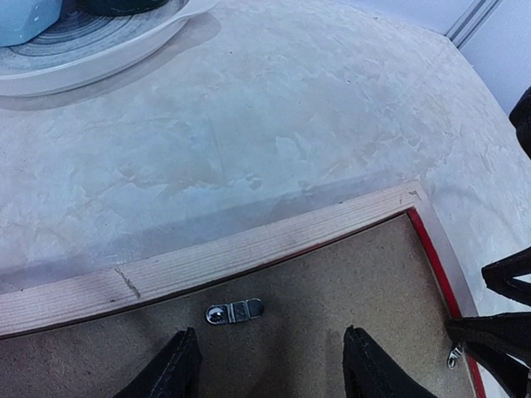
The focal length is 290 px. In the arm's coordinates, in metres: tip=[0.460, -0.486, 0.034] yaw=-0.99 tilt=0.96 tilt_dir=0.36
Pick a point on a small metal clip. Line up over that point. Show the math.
Small metal clip: pixel (238, 311)
Spot straight below the gripper: (255, 343)
Gap right in the image ≈ -0.007 m
Gap up in the image ≈ 0.013 m
Image right, in the arm's axes = (cos(yaw), sin(yaw)) = (cos(-0.99), sin(-0.99)) = (0.549, -0.836)
Image up, in the arm's axes = (-sin(yaw), cos(yaw)) = (0.836, 0.549)
Move = gap right × image right + gap up × image up = -0.007 × (0.549, -0.836) + 0.013 × (0.836, 0.549) = (0.007, 0.013) m
Target = tip + move = (0.460, -0.486) + (0.007, 0.013) = (0.467, -0.473) m
Distance to move = √(0.007² + 0.013²) = 0.015 m
Lined up to begin with (within 0.02 m)? 0.015 < 0.02, so yes
